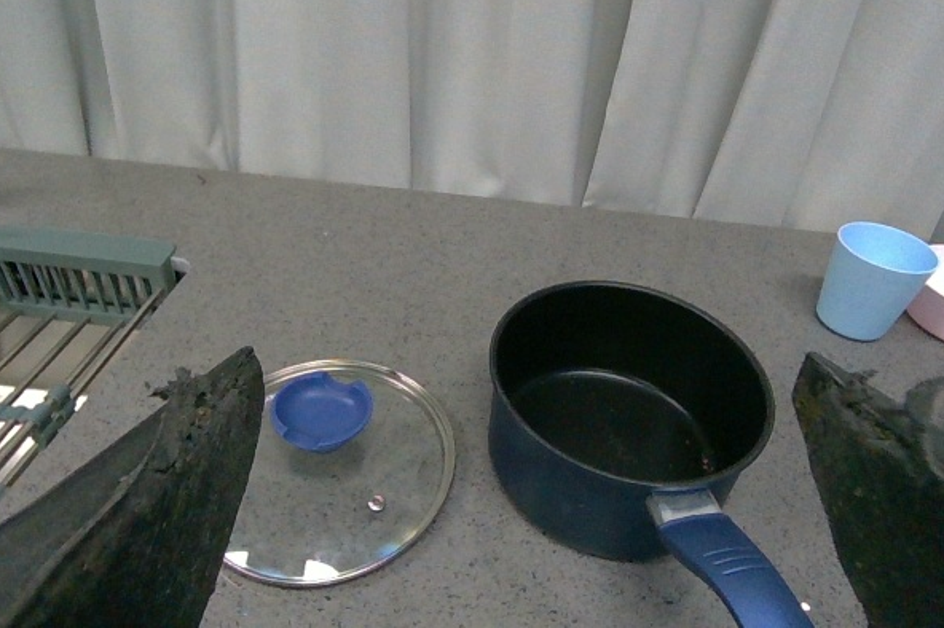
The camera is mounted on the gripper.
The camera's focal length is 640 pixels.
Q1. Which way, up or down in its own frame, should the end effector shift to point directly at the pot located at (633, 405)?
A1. Down.

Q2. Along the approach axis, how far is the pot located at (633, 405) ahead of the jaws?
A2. 26.6 centimetres forward.

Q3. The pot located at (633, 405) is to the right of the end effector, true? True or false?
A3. True.

